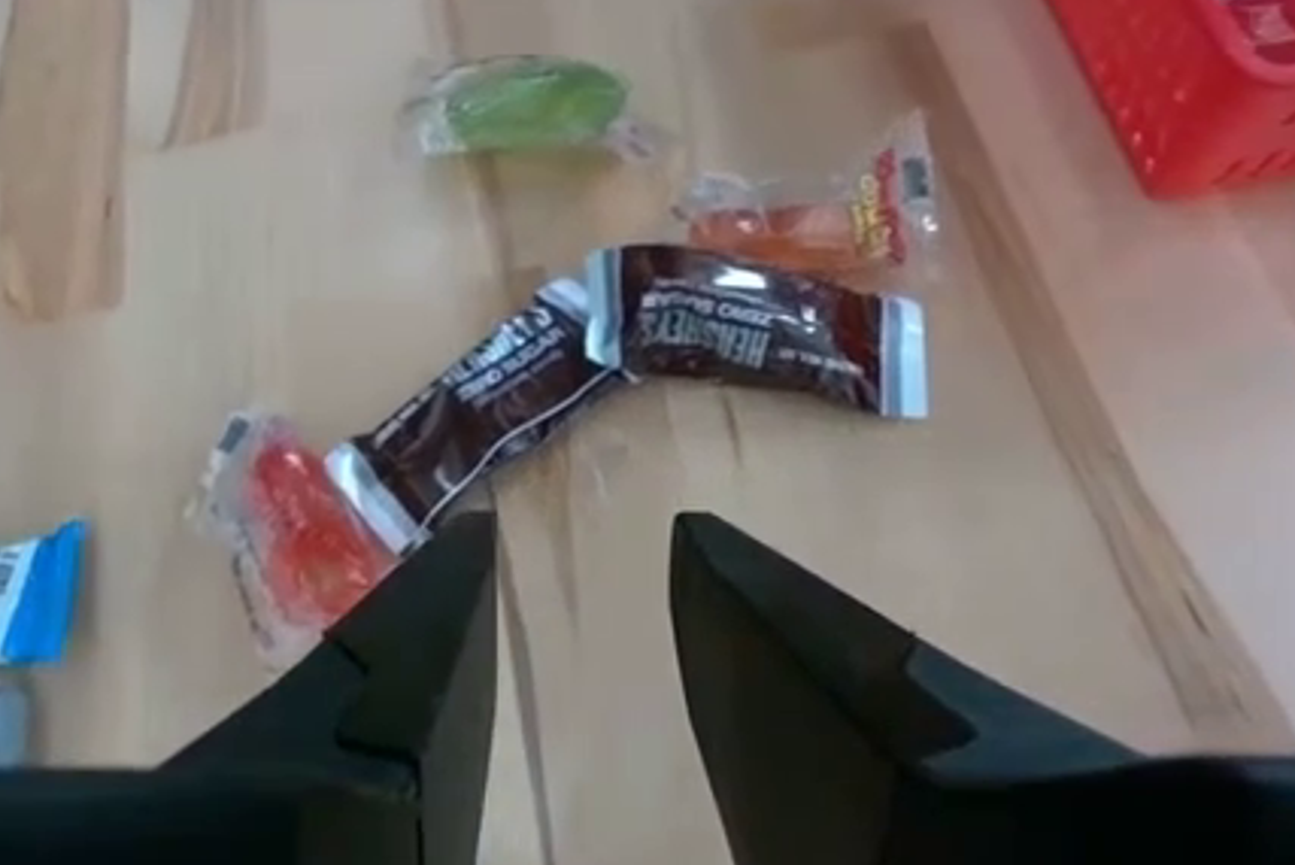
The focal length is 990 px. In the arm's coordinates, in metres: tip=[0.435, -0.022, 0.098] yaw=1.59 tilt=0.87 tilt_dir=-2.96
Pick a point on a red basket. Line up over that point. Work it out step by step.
Red basket: at (1226, 116)
Going straight down, the gripper lands at: (667, 725)
Offset right in the image ≈ 0.115 m
Offset up in the image ≈ 0.099 m
Image right, in the arm's axes = (cos(yaw), sin(yaw)) = (cos(1.59), sin(1.59)) = (-0.019, 1.000)
Image up, in the arm's axes = (-sin(yaw), cos(yaw)) = (-1.000, -0.019)
Move = offset right × image right + offset up × image up = 0.115 × (-0.019, 1.000) + 0.099 × (-1.000, -0.019) = (-0.101, 0.113) m
Target = tip + move = (0.435, -0.022) + (-0.101, 0.113) = (0.334, 0.091) m
Length of the move = √((-0.101)² + 0.113²) = 0.152 m
Already lined up (within 0.02 m)? 0.152 ≥ 0.02, so no
